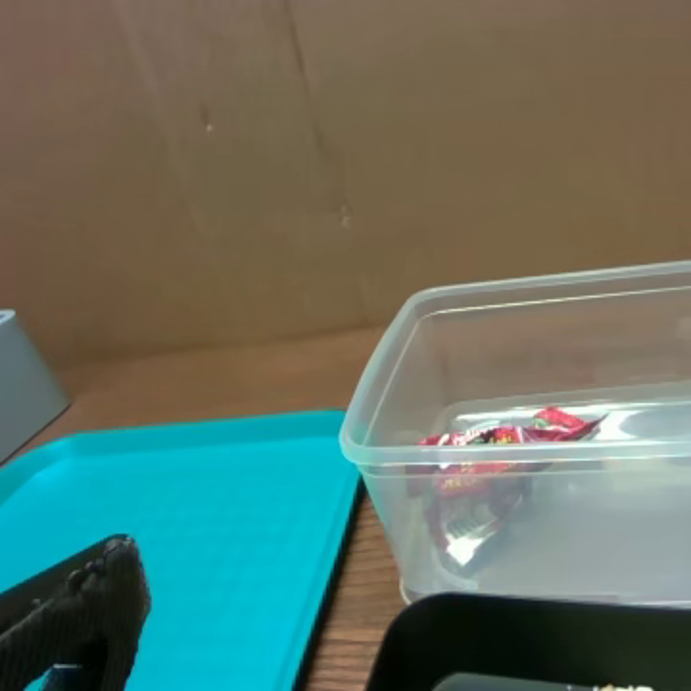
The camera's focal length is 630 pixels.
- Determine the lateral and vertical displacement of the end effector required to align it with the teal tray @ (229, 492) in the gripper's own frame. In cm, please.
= 14.7 to the left, 20.1 down
